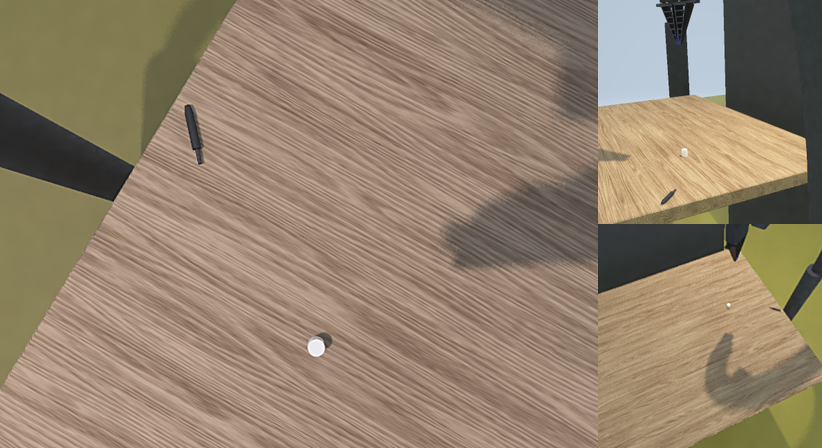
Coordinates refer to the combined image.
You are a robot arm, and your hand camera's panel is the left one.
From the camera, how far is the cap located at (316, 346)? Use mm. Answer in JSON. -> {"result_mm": 400}
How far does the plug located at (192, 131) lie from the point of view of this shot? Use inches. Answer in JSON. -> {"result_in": 16.8}
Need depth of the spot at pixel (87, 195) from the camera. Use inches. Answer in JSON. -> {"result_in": 51.2}
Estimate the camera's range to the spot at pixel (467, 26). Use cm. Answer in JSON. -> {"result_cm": 43.6}
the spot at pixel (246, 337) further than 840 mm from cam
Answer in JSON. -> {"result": false}
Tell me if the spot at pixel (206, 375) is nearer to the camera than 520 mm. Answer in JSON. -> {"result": true}
